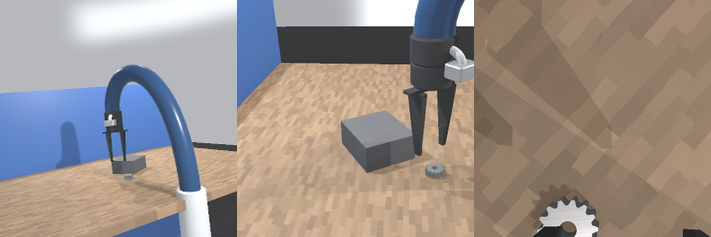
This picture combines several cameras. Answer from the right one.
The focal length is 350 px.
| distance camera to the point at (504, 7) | 23.5cm |
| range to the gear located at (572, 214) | 21.5cm |
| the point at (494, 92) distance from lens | 23.4cm |
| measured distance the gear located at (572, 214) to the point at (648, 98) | 8.7cm |
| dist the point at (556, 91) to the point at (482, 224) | 9.9cm |
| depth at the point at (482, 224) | 23.2cm |
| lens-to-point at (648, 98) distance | 22.8cm |
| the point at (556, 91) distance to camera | 23.2cm |
